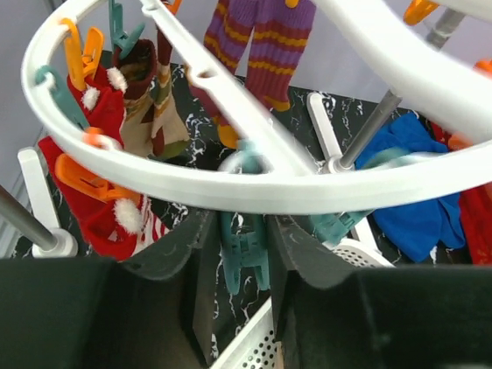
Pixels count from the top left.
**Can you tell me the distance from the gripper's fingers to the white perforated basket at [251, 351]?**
17.5 inches

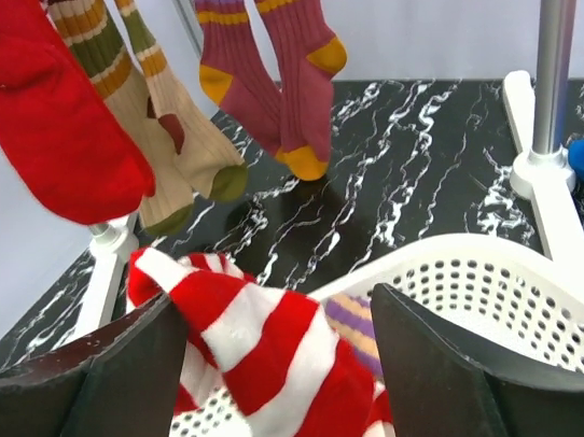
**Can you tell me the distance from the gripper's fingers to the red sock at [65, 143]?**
8.7 inches

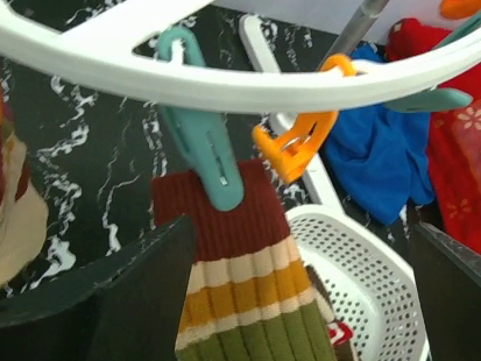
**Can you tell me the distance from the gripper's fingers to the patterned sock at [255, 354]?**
3.0 inches

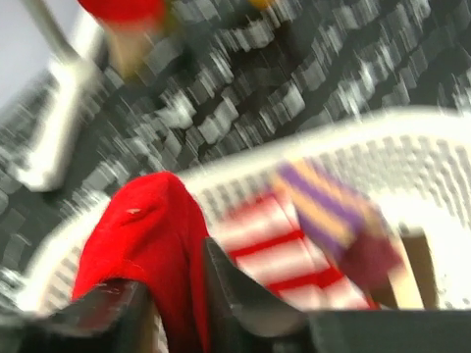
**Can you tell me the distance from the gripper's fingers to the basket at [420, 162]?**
9.2 inches

